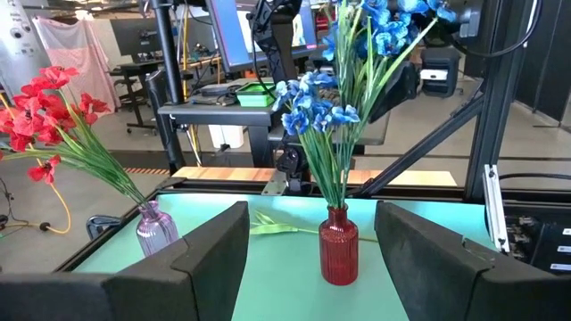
Would a rightward sideways sweep of the gripper, in the camera's view, be the direction that could clip the red vase near 337,228?
[A] yes [B] no
Answer: [A] yes
If the red vase near 337,228 and the red bloom near 40,172 swapped places, which one would move rightward in the picture, the red bloom near 40,172 or the red vase near 337,228?
[A] the red vase [B] the red bloom
Answer: [B] the red bloom
If the items were listed from top to bottom as they appear in the image, would the red vase near 337,228 come before the red bloom near 40,172?
[A] no [B] yes
Answer: [A] no
